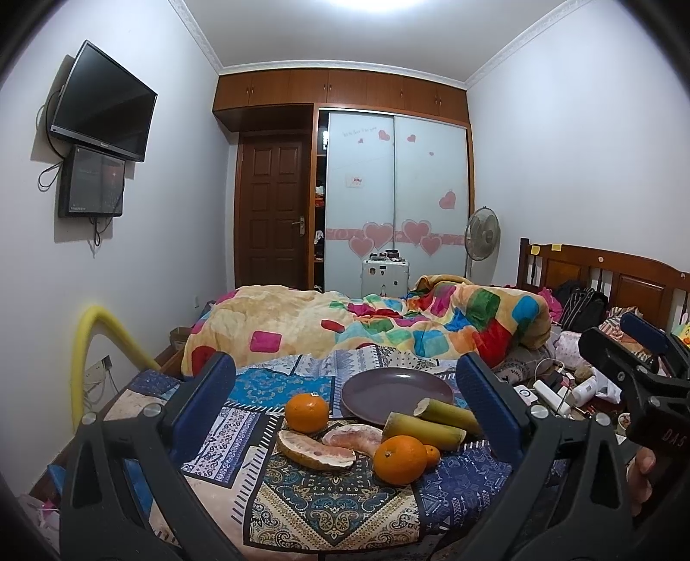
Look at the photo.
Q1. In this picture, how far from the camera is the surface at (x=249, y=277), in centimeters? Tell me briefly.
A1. The surface at (x=249, y=277) has a depth from the camera of 288.3cm.

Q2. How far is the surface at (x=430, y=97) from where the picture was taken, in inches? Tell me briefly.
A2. The depth of the surface at (x=430, y=97) is 82.6in.

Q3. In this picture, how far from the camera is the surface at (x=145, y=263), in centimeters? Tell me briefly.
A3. Measured from the camera, the surface at (x=145, y=263) is 128.1cm away.

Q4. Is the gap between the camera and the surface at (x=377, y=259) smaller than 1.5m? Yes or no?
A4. No.

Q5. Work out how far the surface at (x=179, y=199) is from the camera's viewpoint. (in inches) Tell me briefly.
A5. From the viewpoint of this photo, the surface at (x=179, y=199) is 65.5in away.

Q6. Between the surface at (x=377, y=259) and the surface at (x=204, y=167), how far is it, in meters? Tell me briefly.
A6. Taking depth into account, the surface at (x=204, y=167) and the surface at (x=377, y=259) are 1.775m apart.

